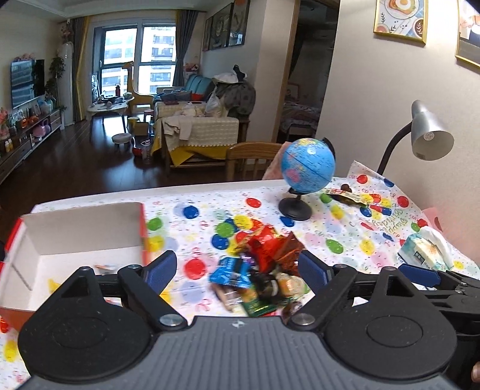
Question: the blue globe how wide
[1] 6.1 cm
[2] 12.7 cm
[3] 2.9 cm
Answer: 2

Question: Is the box at (47, 245) farther from the camera than the tissue pack, or is it the other way around?
[1] the box
[2] the tissue pack
Answer: 2

